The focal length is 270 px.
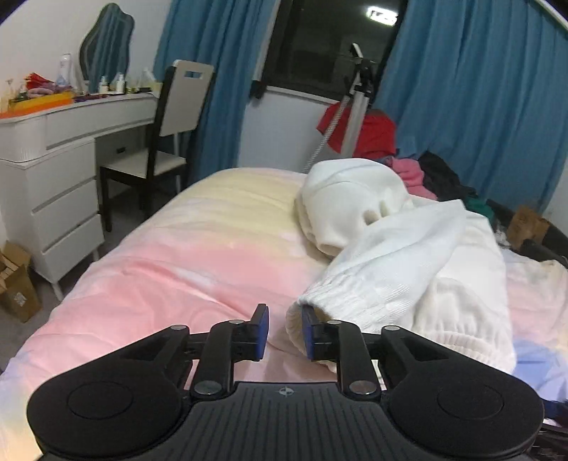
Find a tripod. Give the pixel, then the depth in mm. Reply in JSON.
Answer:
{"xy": [354, 106], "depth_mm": 1023}

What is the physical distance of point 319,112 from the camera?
5.142 feet

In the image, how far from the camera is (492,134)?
1285 millimetres

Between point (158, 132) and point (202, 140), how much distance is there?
2.353 ft

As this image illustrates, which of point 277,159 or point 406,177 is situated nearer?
point 406,177

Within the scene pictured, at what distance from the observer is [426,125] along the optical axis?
1.41 meters

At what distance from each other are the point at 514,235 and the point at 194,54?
8.123 feet

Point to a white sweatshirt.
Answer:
(408, 244)

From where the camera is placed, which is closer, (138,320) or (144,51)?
(138,320)

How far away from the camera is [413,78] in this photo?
1.26 m

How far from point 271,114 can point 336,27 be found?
0.80 metres

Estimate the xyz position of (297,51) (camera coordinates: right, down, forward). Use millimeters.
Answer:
(71, -1330, 1433)

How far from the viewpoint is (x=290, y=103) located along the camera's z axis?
1571 mm

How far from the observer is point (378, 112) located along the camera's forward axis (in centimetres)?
120.4

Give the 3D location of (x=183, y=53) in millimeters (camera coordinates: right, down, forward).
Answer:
(-716, -1360, 1377)

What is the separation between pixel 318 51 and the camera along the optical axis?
1.41 meters

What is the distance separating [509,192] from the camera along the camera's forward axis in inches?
54.53

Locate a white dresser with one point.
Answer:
[53, 170]

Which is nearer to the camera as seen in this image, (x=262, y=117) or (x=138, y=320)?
(x=138, y=320)

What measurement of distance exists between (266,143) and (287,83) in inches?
17.66
